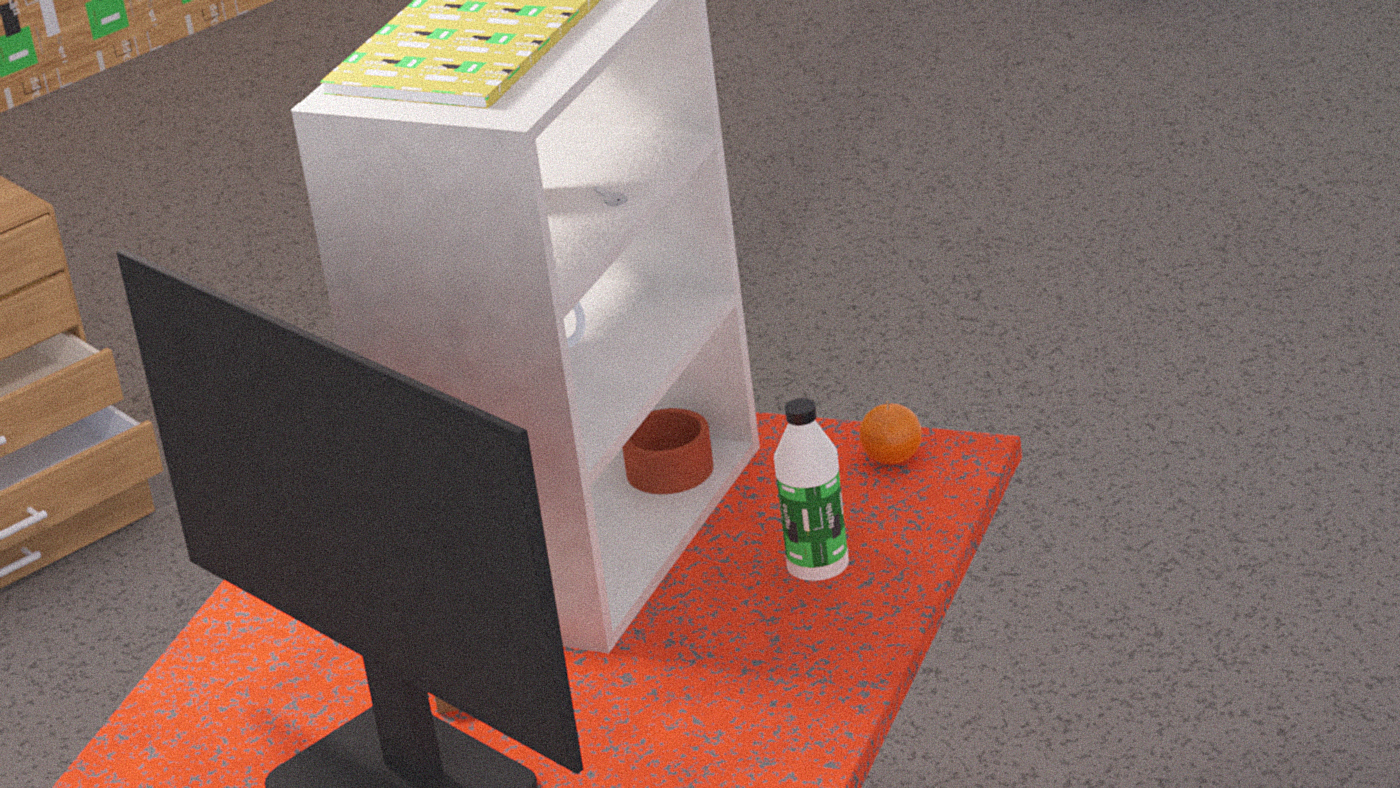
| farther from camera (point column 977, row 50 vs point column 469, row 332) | Point column 977, row 50. |
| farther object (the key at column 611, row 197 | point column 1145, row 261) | Point column 1145, row 261. |
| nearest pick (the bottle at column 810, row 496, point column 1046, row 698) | The bottle at column 810, row 496. |
